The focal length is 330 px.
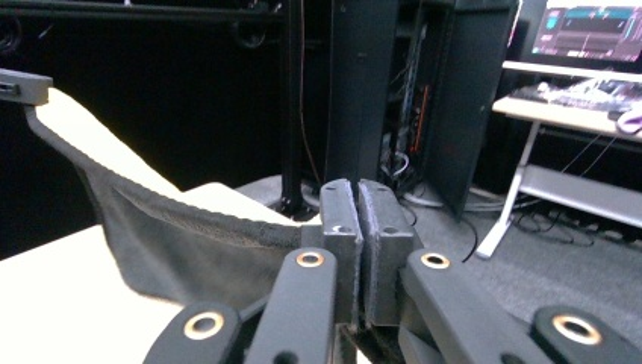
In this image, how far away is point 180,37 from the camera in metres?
1.221

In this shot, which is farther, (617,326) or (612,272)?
(612,272)

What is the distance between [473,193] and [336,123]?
113.1 centimetres

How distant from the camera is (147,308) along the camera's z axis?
1.458 ft

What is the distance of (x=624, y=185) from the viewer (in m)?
1.676

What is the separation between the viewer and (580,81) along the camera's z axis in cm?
142.0

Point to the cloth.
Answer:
(174, 243)

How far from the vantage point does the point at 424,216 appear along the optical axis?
2013mm

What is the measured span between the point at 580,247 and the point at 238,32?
2.040 m

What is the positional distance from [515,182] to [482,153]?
456mm

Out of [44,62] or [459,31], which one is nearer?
[44,62]

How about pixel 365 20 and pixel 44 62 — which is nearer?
pixel 44 62

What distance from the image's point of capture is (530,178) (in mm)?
1744

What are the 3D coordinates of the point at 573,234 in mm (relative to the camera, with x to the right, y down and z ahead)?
(1456, 303, 1882)

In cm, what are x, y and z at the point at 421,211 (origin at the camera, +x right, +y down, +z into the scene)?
(63.3, 18.6, 206.1)

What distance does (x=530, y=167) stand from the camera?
1.727m

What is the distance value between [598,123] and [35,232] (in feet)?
6.243

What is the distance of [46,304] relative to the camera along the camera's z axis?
0.444 m
